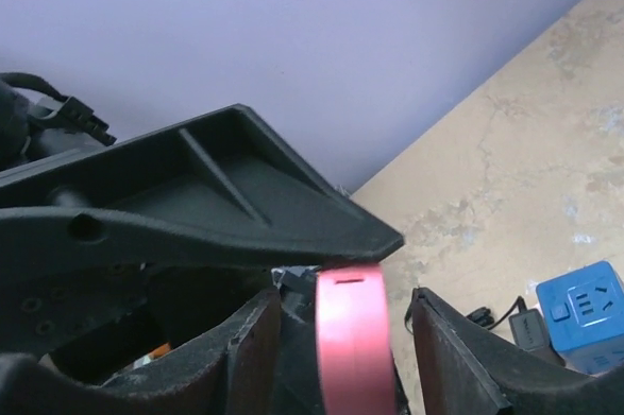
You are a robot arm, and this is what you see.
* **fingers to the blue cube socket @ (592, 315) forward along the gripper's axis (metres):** 0.086
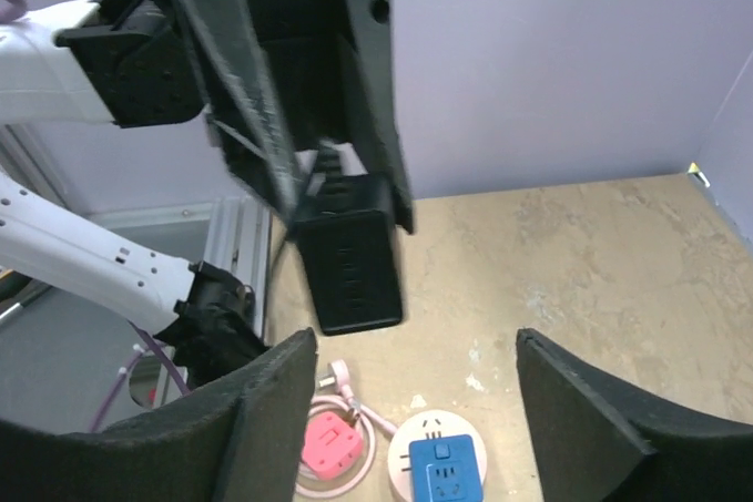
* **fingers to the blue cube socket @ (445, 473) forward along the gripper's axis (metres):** 0.059
